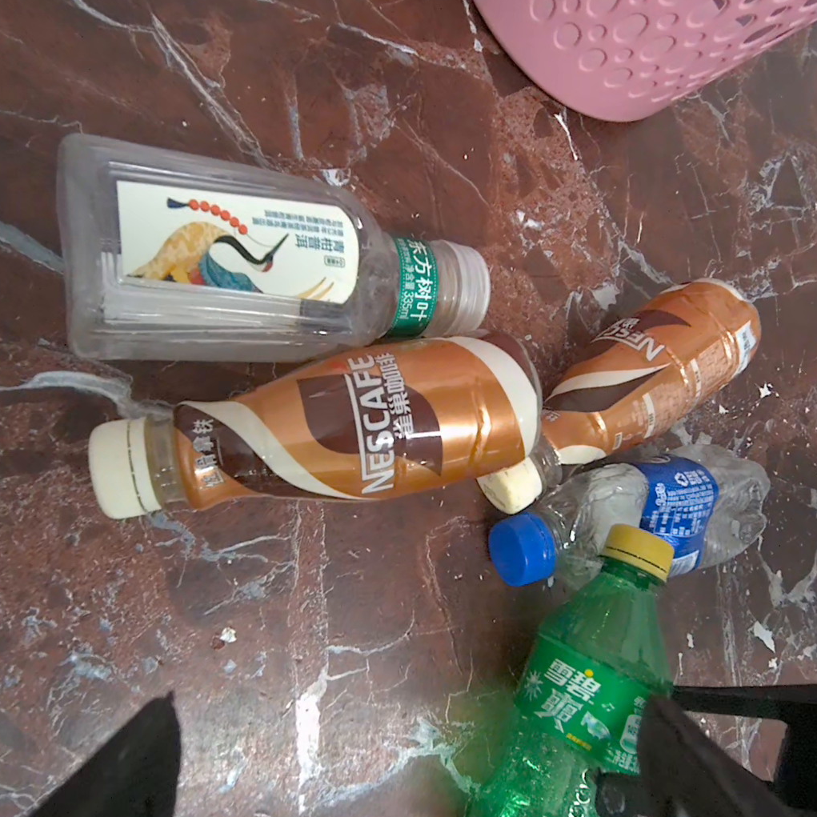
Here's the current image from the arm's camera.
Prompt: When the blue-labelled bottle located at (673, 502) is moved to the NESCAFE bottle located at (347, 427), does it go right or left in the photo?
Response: Left.

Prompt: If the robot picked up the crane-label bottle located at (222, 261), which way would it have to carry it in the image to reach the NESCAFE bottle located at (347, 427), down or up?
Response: Down.

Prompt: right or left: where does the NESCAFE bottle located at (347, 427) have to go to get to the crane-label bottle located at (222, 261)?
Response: Left.

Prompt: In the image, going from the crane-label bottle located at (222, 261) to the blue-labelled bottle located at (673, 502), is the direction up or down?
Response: Down.

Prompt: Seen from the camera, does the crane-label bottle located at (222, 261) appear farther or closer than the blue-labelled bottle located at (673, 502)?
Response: Closer.

